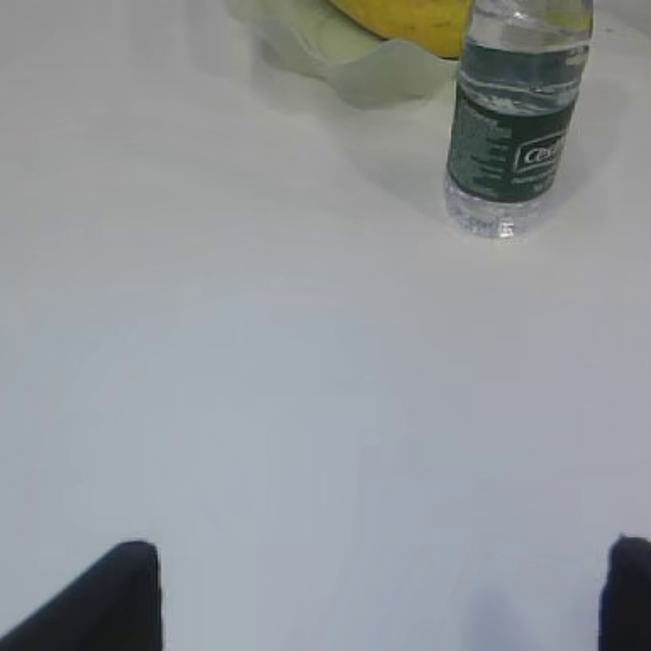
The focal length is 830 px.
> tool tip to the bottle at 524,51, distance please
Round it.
13 inches
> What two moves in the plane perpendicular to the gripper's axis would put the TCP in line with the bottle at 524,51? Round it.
right 3 inches, then up 3 inches
